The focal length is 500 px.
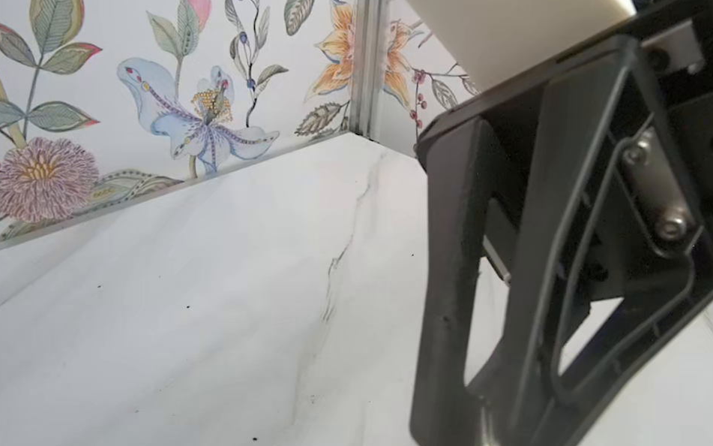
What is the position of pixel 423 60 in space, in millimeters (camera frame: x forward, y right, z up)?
(817, 113, 248)

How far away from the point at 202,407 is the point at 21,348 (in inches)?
5.54

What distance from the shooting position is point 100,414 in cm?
38.2

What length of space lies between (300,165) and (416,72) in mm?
253

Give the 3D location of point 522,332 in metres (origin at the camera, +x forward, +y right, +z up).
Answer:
(0.088, 0.031, -0.019)

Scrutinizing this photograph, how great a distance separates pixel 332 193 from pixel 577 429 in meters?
0.585

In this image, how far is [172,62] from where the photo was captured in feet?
2.079

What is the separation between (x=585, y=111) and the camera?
0.103m

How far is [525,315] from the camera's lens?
0.090m

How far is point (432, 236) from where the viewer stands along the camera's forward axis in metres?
0.123

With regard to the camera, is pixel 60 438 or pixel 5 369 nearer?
pixel 60 438

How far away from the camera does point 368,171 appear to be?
736 mm

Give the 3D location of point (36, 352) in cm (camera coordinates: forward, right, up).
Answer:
(42.8, -21.8, -8.6)

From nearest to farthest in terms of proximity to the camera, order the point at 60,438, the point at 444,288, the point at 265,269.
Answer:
the point at 444,288 < the point at 60,438 < the point at 265,269

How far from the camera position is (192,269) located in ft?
1.715

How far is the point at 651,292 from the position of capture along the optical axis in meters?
0.114

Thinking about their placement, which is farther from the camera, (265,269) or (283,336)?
(265,269)

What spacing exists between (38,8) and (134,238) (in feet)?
0.667

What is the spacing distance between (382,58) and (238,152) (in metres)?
0.282

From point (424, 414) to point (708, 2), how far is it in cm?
10.6

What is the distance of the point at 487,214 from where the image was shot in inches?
4.91

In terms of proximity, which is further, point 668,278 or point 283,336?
point 283,336

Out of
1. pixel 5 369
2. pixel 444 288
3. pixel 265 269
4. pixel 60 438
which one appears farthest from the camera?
pixel 265 269
